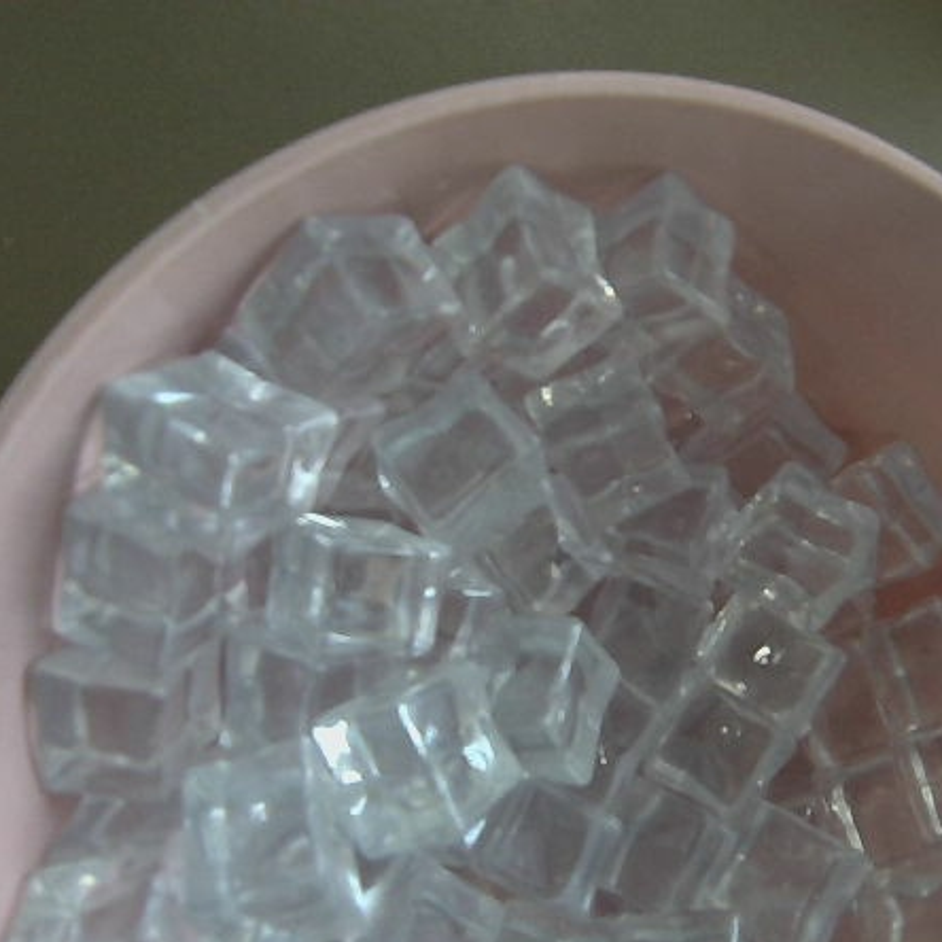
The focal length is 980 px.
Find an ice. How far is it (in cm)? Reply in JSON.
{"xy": [215, 444], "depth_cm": 13.7}
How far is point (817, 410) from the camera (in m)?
0.21
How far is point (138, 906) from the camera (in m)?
0.14
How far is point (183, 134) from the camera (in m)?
0.21
